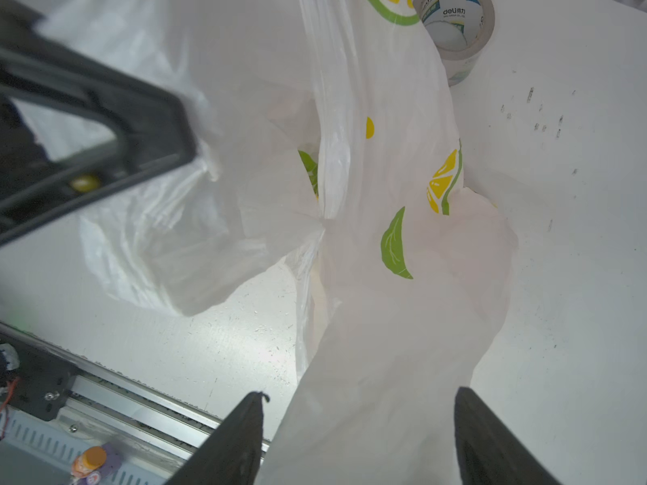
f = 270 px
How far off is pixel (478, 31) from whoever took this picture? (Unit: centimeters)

33.1 cm

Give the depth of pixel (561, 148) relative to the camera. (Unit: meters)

0.354 m

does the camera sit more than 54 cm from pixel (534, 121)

no

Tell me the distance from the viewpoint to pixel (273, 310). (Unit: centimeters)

37.1 cm

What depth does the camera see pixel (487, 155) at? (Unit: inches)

14.2 in

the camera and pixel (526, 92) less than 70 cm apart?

yes

